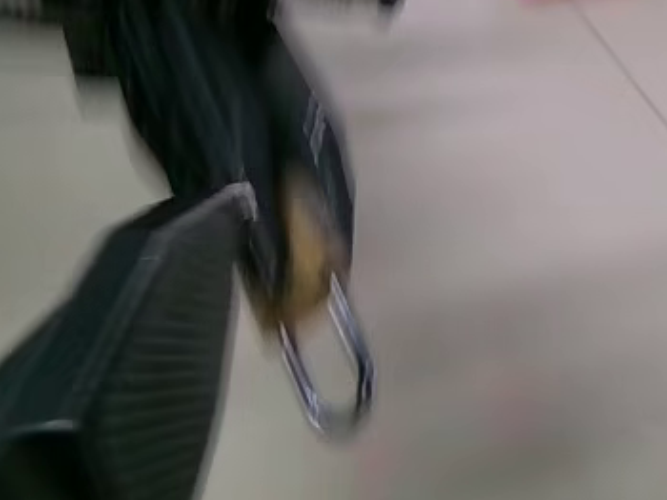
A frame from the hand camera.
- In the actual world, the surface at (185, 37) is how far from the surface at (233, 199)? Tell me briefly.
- ~68mm
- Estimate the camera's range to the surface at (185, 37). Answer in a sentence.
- I'd estimate 154mm.
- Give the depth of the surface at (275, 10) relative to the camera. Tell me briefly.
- Close to 170mm.
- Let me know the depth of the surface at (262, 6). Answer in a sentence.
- It's roughly 167mm from the lens.
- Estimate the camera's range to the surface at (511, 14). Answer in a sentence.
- It's 399mm away.
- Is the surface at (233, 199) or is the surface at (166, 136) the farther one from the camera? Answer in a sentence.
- My answer is the surface at (166, 136).
